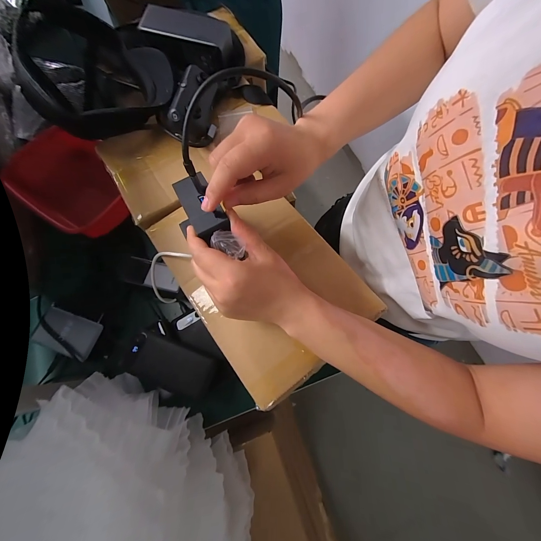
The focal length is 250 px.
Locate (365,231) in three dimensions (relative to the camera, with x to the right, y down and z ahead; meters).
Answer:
(0.121, -0.049, 0.315)

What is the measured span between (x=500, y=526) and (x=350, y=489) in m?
0.630

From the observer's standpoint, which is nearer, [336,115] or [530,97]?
[530,97]

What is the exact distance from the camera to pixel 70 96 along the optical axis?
1.898 ft

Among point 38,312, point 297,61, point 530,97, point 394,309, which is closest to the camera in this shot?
point 530,97

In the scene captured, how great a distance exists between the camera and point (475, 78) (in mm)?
153

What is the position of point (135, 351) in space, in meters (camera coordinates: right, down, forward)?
(-0.222, 0.133, 0.405)

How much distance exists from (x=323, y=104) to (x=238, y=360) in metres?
0.278

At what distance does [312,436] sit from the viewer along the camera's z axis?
1.306 m

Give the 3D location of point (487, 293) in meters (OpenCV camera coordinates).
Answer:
(0.145, 0.015, 0.165)

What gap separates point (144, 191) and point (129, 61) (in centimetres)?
20.1

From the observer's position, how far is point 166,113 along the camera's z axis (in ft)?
1.053

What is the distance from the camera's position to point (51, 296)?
507 mm

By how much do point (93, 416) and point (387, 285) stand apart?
374mm

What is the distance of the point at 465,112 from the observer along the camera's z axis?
15.9cm

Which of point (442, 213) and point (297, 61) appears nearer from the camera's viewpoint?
point (442, 213)

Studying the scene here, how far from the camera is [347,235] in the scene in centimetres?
37.3

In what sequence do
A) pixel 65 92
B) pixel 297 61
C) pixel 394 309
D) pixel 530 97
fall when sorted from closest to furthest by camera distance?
pixel 530 97, pixel 394 309, pixel 65 92, pixel 297 61

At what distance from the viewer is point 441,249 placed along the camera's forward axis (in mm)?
196

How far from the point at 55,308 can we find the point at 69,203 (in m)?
0.244

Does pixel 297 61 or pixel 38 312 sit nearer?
pixel 38 312

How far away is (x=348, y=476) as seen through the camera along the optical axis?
46.67 inches

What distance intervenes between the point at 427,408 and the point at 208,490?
295mm
